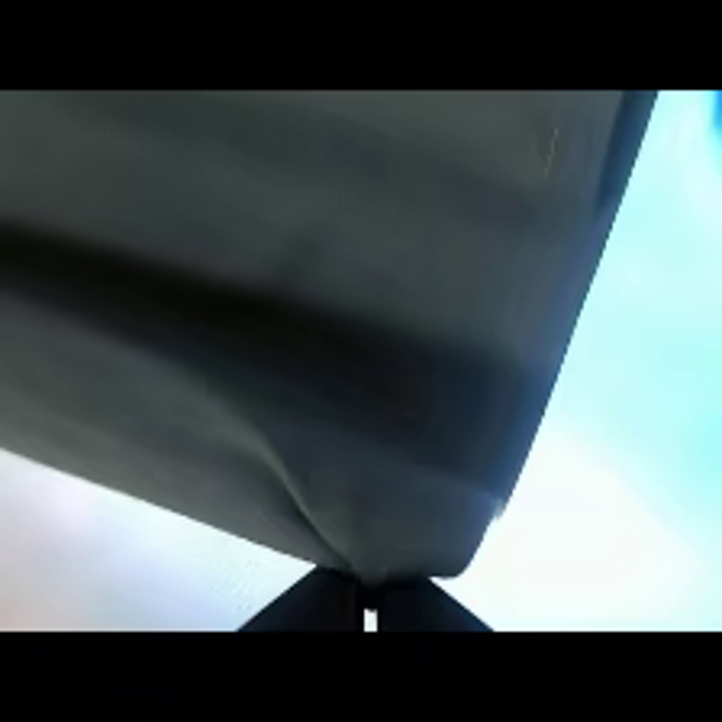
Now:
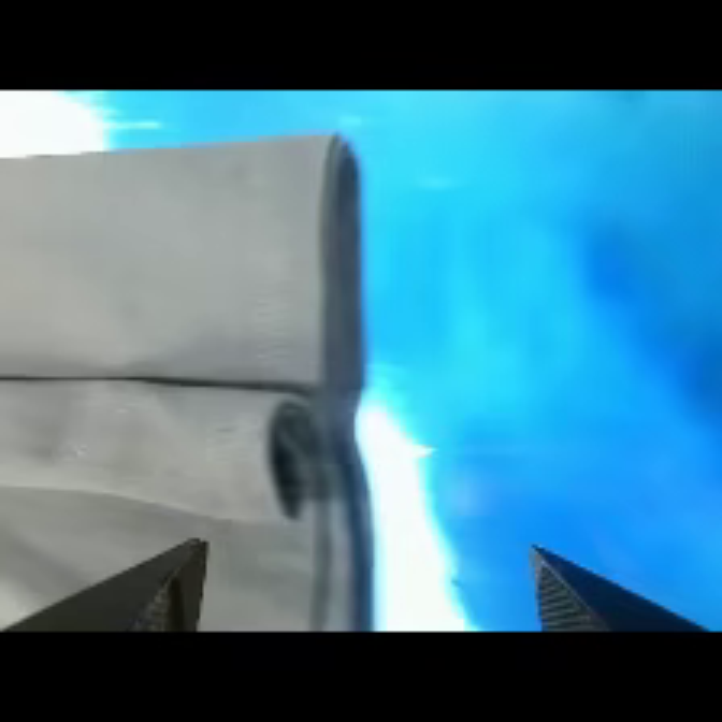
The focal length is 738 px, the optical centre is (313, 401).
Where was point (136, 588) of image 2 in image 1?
on the gripper
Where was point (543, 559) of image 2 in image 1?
on the gripper
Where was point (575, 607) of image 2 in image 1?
on the gripper
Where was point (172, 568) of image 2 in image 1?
on the gripper
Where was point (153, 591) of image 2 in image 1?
on the gripper
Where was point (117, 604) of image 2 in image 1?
on the gripper
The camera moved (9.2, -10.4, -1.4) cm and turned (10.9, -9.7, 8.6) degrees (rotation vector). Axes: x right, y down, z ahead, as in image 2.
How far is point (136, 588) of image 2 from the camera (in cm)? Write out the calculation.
In image 1: it moves with the camera, so can't triangulate
Estimated depth: about 13.3 cm
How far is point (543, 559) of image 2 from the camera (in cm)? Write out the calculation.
In image 1: it moves with the camera, so can't triangulate
Estimated depth: about 15.5 cm
